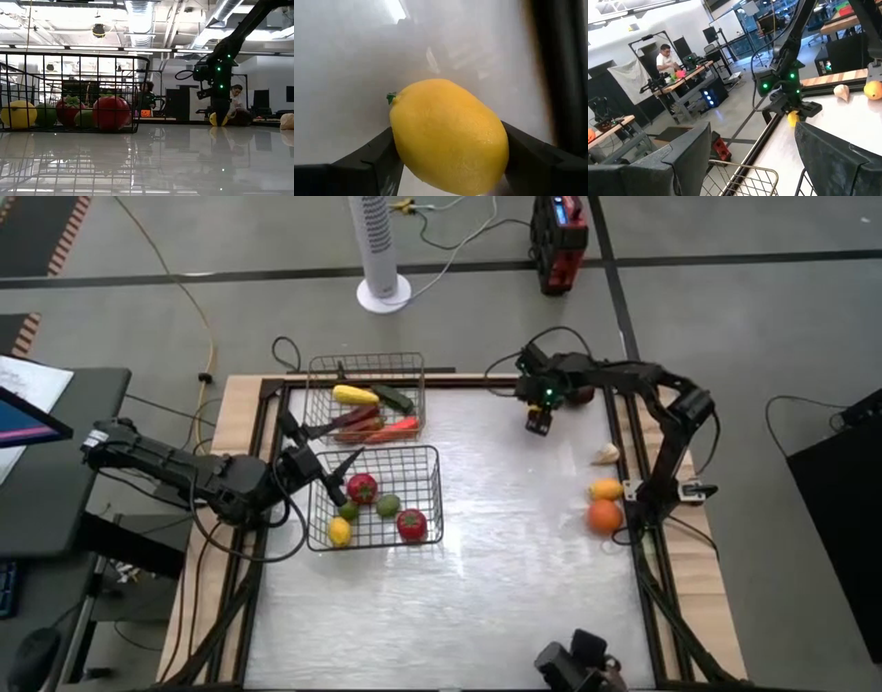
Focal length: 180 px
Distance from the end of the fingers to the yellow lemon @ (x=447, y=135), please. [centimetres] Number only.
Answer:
4
